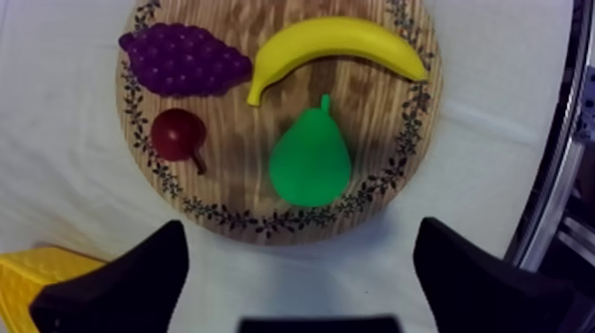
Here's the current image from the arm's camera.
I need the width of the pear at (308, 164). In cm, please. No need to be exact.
7
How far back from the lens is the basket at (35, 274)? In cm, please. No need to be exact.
30
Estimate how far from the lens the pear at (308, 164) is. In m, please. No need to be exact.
0.28
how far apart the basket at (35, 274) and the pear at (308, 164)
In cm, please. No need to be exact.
34
